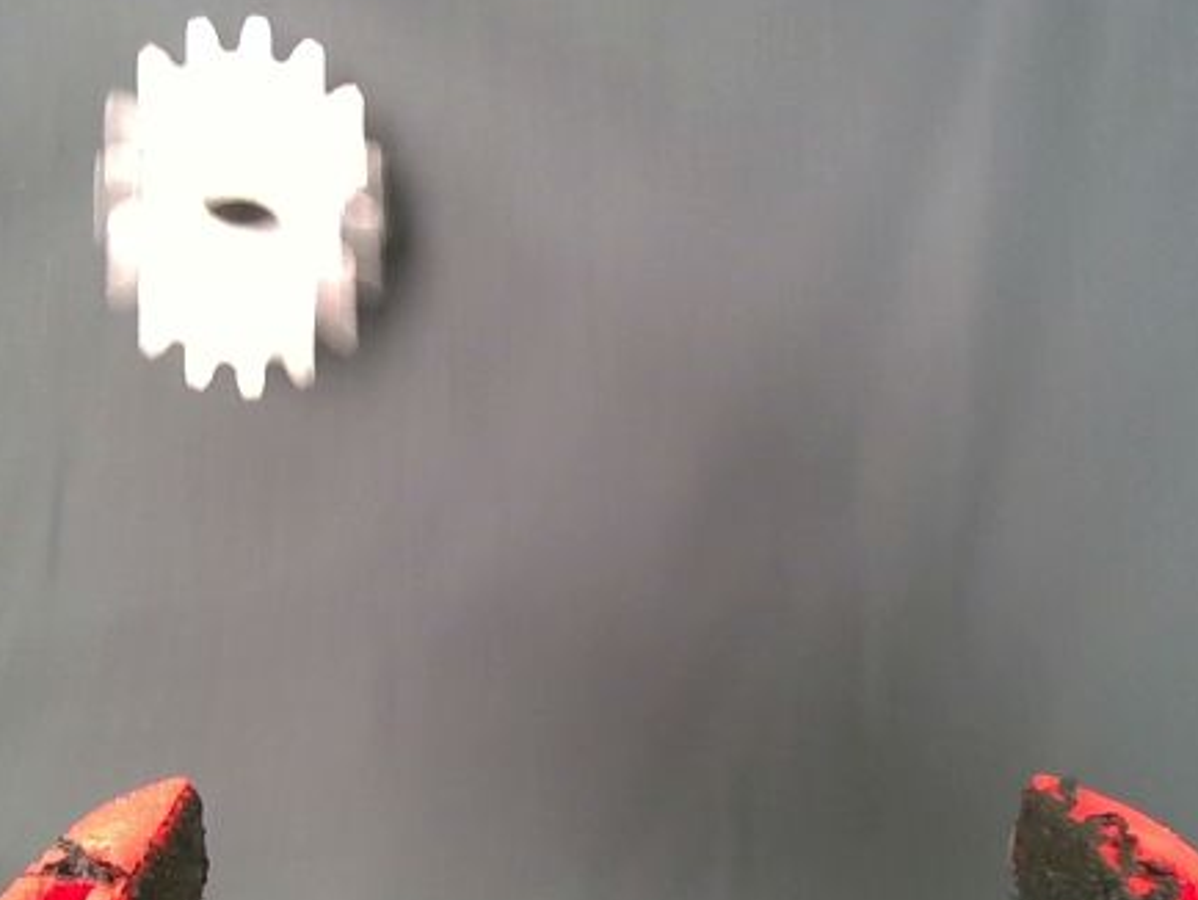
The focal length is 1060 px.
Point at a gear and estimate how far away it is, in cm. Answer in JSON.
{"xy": [238, 167], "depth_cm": 19.6}
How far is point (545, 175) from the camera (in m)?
0.218
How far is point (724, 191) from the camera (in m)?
0.222
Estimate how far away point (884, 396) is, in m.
0.235
